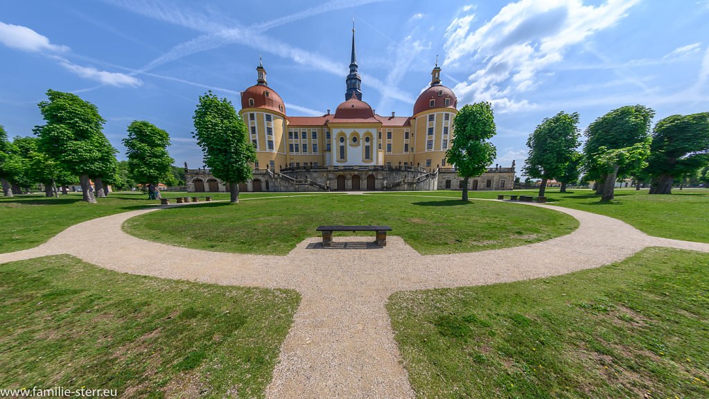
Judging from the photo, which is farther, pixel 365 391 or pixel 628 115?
pixel 628 115

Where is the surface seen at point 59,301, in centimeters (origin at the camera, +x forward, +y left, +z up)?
(440, 646, -224)

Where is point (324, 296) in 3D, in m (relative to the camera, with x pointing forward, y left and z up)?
(4.72, 0.72, -2.29)

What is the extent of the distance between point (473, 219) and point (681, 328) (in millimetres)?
9074

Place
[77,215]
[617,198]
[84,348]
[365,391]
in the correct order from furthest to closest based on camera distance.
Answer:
1. [617,198]
2. [77,215]
3. [84,348]
4. [365,391]

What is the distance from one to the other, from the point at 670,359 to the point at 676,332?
3.42ft

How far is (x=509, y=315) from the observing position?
3986 millimetres

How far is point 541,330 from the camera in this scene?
356 centimetres

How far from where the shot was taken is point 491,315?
157 inches

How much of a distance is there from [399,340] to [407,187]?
3193 centimetres

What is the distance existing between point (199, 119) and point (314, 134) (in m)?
28.3

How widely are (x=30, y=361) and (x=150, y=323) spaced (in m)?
1.22

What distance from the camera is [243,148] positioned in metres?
19.6

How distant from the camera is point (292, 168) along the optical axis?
122 feet

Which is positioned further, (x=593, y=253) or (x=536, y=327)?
(x=593, y=253)

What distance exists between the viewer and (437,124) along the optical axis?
4088 centimetres

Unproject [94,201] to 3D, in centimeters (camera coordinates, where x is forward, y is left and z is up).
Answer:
(2142, 2771, -26)

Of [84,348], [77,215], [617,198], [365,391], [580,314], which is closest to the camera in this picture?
[365,391]

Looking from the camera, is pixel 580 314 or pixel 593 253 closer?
pixel 580 314

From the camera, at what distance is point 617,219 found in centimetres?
1216

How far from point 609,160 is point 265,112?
48084mm

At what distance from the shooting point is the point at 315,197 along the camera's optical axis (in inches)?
998

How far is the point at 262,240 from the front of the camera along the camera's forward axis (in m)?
8.59
